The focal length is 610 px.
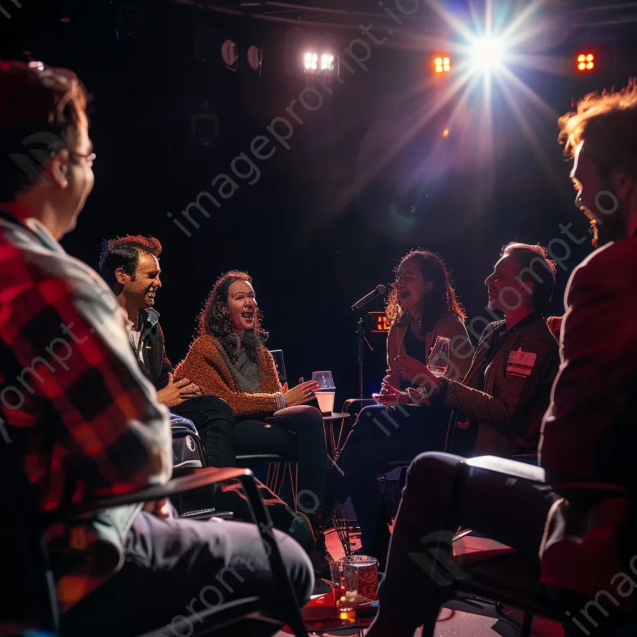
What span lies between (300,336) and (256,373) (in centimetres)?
317

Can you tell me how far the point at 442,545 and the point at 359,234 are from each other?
20.9 ft

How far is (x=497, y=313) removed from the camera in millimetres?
6224

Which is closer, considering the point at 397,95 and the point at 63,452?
the point at 63,452

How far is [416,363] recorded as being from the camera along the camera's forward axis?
3.12 metres

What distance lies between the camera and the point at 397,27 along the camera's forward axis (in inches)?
215

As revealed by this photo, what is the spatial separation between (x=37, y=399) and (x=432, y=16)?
18.4 feet

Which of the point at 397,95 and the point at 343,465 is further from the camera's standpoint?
the point at 397,95

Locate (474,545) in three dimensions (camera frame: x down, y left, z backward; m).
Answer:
(1.23, -0.85, -3.35)

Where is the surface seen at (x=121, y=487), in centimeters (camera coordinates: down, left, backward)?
(28, 33, -103)

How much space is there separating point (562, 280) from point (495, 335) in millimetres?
4402

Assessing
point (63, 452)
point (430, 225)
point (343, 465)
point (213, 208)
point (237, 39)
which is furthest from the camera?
point (430, 225)

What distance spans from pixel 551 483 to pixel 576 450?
3.5 inches

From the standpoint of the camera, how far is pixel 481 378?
2.96m

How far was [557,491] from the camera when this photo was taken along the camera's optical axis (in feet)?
4.01

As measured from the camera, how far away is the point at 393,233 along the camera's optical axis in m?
7.64

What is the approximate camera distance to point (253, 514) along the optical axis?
117cm

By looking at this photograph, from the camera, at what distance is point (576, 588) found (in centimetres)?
112

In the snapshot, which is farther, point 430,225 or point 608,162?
point 430,225

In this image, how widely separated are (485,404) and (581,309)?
152cm

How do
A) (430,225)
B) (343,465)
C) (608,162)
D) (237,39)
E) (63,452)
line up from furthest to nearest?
1. (430,225)
2. (237,39)
3. (343,465)
4. (608,162)
5. (63,452)

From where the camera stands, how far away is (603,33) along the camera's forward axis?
6.13m

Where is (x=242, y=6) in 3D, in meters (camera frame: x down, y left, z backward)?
(-2.60, 0.64, -5.05)
